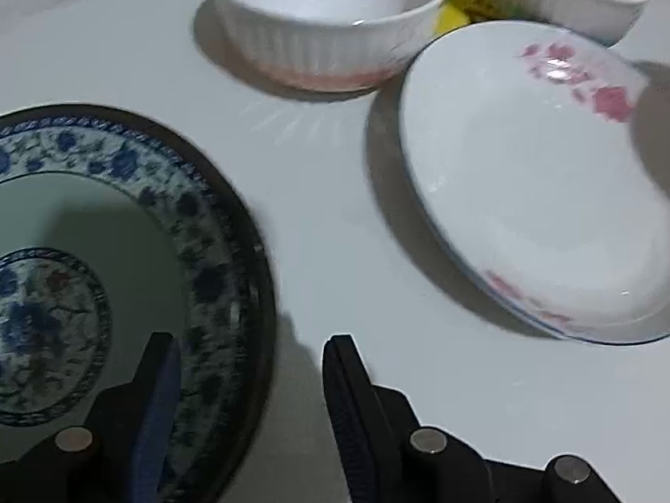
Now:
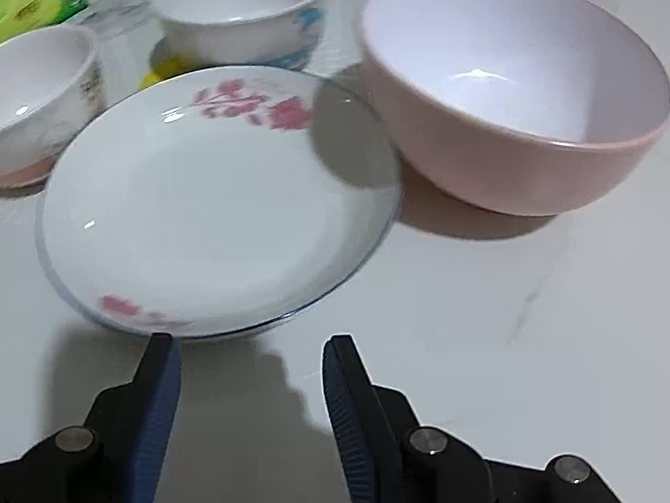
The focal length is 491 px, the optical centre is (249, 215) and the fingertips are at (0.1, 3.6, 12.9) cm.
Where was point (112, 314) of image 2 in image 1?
[500, 291]
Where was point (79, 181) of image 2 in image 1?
[429, 113]
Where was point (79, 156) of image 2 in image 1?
[427, 82]
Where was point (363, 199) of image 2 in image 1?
out of view
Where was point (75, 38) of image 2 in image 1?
out of view
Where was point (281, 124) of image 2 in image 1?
[604, 111]
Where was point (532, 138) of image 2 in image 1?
out of view
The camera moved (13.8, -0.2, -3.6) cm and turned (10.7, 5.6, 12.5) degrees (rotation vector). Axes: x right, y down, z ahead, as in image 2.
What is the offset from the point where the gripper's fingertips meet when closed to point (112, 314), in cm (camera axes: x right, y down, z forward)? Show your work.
Same point in image 1: (500, 291)
Lens distortion: too large to triangulate
Estimated depth ≈ 18.8 cm
Right of the camera ≈ -5.5 cm
Down from the camera ≈ 4.0 cm
From the fingertips = (right, down, depth) − fingertips = (-5.5, 4.0, 18.8) − (0.1, 3.6, 12.9) = (-5.6, 0.4, 5.9) cm
If I closed now, would that point be between the fingertips? no
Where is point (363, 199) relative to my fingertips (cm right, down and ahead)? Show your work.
Same point in image 1: out of view, so can't triangulate
Estimated depth ≈ 22.1 cm
Right of the camera = (x − centre x) × depth ÷ focal length = (363 − 249) × 22.1 ÷ 491 = 5.1 cm
Down from the camera = (y − centre y) × depth ÷ focal length = (199 − 215) × 22.1 ÷ 491 = -0.7 cm
From the fingertips = (right, down, depth) − fingertips = (5.1, -0.7, 22.1) − (0.1, 3.6, 12.9) = (5.0, -4.3, 9.2) cm
If I closed now, would that point be between the fingertips? no
